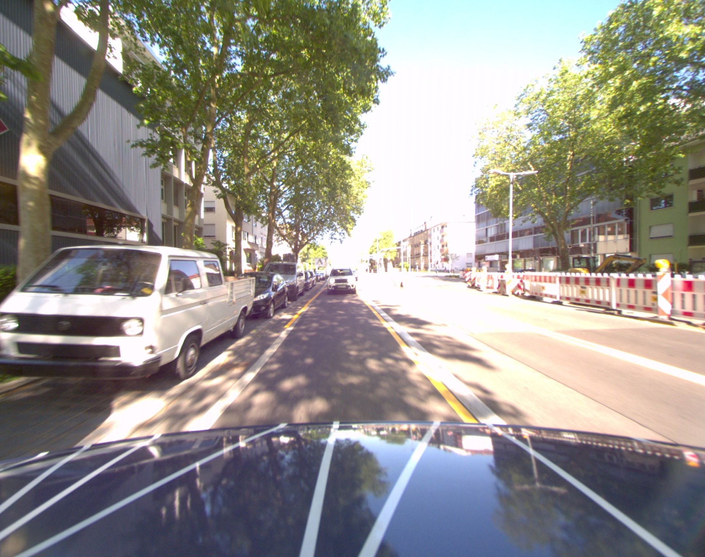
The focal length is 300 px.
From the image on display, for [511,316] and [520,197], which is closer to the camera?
[511,316]

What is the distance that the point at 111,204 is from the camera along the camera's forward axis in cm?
1518

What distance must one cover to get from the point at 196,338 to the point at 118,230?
1606 cm

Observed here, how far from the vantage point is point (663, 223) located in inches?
1166

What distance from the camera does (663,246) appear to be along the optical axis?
2970 cm

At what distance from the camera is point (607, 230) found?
114 feet

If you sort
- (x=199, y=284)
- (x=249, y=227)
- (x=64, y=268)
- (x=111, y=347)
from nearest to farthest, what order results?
(x=111, y=347), (x=64, y=268), (x=199, y=284), (x=249, y=227)

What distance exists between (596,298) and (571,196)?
1413 cm

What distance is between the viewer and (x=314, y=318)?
1028 cm

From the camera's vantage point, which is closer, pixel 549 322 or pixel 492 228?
pixel 549 322

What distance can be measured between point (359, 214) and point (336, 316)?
25.4m

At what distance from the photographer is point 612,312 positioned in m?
8.95

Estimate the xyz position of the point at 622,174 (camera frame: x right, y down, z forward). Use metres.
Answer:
(24.44, -9.51, 28.49)

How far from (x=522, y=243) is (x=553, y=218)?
20.7 m

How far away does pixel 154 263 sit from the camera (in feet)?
12.3

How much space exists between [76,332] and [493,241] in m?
63.6

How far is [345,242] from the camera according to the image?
4096 cm

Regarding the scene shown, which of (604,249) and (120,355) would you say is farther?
(604,249)

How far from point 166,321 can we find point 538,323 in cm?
867

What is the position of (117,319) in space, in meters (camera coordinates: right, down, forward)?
(-2.60, 0.44, 3.13)

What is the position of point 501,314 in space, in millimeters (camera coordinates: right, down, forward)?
(4677, 1138, 9812)

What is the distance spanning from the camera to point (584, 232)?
3967 cm

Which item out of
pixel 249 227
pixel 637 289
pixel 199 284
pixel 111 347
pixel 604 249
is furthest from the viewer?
pixel 249 227
